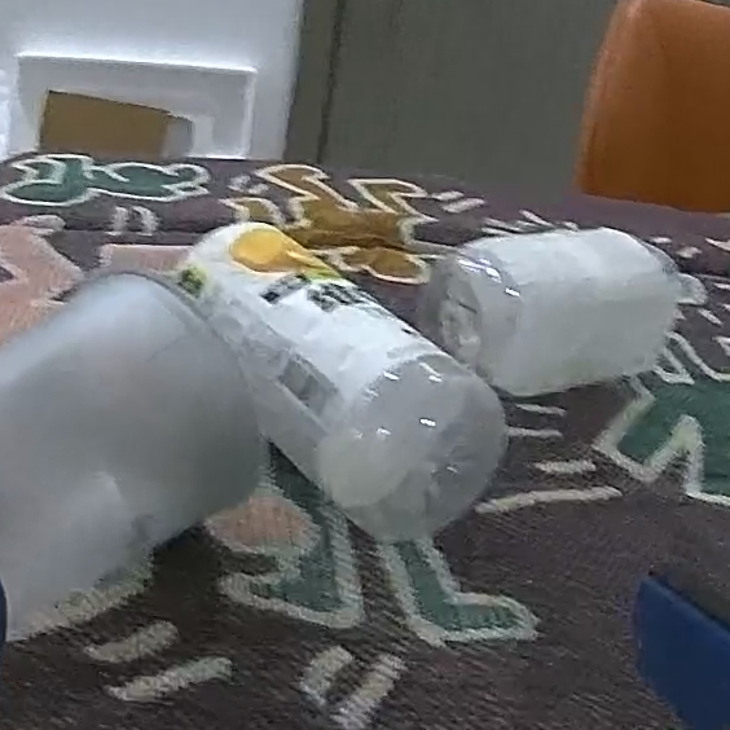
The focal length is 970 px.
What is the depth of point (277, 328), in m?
0.317
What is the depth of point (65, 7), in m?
1.658
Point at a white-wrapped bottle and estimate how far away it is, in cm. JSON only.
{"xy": [400, 436], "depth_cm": 29.1}
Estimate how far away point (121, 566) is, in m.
0.258
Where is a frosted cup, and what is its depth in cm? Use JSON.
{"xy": [99, 430], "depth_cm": 24.4}
